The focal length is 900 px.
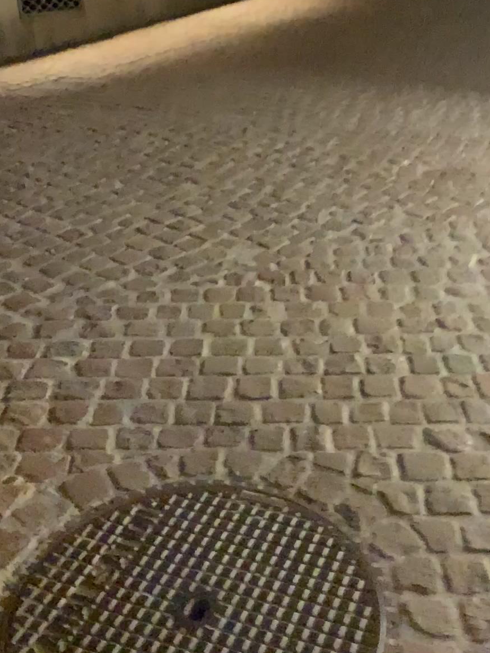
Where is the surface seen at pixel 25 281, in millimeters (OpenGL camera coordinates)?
(-689, 143, -2877)

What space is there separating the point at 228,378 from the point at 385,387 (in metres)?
0.40

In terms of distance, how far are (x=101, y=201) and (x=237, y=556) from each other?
78.6 inches

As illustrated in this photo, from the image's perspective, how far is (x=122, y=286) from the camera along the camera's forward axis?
2830 mm

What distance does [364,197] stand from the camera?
348 centimetres

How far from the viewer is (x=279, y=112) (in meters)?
4.56

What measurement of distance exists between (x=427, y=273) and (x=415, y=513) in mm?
1141

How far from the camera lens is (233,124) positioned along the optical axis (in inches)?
172

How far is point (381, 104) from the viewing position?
4.68 m

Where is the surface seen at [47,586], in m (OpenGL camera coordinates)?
(-0.37, -0.49, -1.76)

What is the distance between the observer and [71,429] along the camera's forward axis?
7.13ft

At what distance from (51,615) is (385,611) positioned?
0.61 metres

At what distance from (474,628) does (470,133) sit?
3038 millimetres

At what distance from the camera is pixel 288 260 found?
2.97m

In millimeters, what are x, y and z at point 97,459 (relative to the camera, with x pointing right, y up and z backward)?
(-331, -298, -2082)

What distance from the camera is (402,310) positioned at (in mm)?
2645

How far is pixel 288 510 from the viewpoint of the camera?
194 cm
